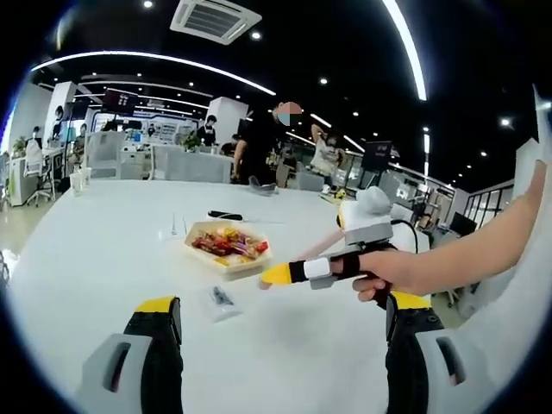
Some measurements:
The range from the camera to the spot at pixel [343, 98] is 364.9 cm.
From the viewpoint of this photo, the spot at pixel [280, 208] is 90.4 cm away.
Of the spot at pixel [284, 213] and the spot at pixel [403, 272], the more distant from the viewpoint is the spot at pixel [284, 213].
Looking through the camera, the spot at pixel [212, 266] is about 33.3 cm away.
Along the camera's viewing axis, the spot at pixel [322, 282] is 21.7 cm out.
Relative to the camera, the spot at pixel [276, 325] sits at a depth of 25.2 cm.
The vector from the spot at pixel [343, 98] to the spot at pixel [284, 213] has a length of 424.8 cm.
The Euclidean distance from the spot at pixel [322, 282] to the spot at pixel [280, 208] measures 69.8 cm.
